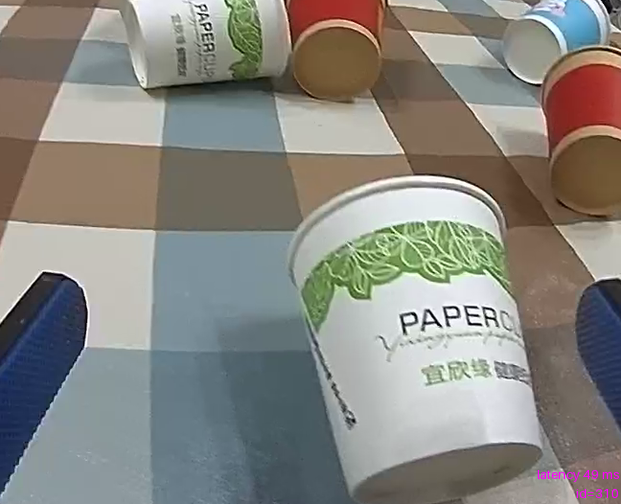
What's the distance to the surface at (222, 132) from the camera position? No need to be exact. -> 33 cm
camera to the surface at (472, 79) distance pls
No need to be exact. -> 44 cm
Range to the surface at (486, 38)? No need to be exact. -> 52 cm
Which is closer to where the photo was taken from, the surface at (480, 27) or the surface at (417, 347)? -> the surface at (417, 347)
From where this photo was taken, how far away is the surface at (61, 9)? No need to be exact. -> 44 cm
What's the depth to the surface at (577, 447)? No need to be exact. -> 20 cm
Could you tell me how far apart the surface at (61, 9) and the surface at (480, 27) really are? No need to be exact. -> 40 cm
